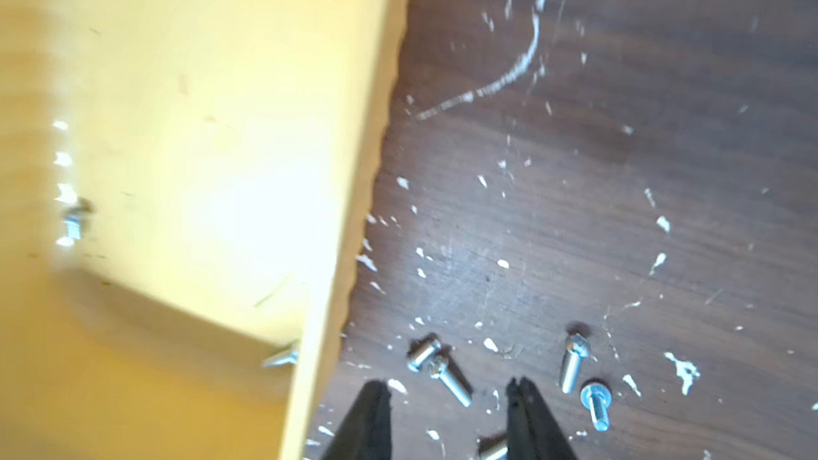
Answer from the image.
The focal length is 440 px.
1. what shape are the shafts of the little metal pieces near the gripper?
they're short, thin cylinders.
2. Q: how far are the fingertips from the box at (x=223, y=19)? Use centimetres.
15.0 centimetres.
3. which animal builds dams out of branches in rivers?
the beaver
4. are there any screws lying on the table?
yes, there are a few
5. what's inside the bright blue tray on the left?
the tray is yellow, not blue; it has small metal screws in it
